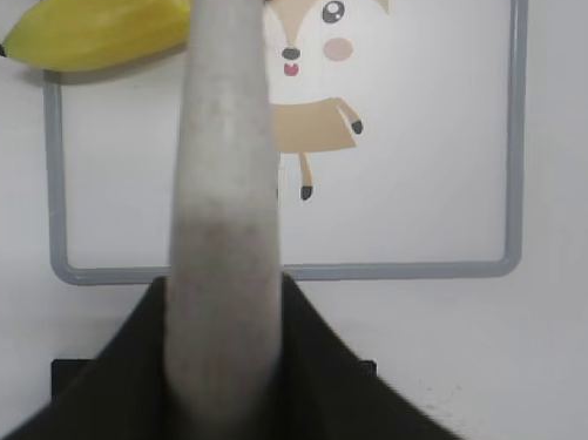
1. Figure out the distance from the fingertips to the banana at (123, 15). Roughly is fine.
around 16 centimetres
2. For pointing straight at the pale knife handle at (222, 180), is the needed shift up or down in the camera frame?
up
